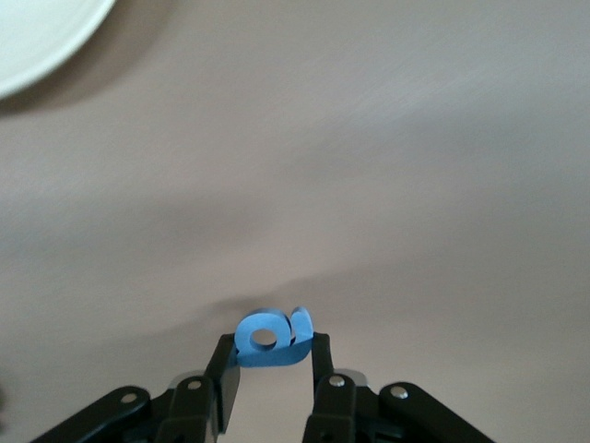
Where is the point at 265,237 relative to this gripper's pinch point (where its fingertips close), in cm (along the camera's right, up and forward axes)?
(-0.6, 5.2, 2.4)

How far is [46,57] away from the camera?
14.7cm

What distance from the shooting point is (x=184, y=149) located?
0.176 metres

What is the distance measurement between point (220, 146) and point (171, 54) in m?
0.048

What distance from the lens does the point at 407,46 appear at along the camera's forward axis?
0.598 feet

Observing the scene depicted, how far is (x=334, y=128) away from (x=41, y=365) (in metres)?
0.194

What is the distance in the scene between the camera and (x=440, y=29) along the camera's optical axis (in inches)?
7.22

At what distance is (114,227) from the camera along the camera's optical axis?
17.7 cm

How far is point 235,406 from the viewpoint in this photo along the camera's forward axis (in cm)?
19.9

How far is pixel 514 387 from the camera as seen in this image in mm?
221

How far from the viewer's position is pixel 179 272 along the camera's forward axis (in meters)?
0.184

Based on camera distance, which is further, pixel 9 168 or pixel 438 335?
pixel 438 335

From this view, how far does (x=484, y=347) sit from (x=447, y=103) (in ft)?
0.475

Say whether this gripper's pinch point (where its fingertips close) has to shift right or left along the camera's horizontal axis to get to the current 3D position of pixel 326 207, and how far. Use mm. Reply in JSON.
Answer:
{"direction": "right", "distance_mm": 27}

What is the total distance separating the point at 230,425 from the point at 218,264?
94 millimetres

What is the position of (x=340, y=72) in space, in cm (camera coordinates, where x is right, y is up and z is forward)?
(2.2, 7.6, 18.0)

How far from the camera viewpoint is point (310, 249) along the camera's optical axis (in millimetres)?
191

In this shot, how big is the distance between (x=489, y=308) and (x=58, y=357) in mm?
241

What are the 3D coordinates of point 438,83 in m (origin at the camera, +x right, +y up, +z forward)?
(0.075, 0.074, 0.187)

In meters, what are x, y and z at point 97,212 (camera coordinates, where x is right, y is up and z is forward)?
(-0.099, 0.005, 0.175)

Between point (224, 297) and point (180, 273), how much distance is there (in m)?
0.026

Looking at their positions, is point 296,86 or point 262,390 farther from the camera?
point 262,390

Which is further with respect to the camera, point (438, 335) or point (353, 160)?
point (438, 335)

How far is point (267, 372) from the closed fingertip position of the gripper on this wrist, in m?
0.043

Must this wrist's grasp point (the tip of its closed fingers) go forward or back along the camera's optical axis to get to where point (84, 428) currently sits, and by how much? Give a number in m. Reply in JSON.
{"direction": "back", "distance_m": 0.069}
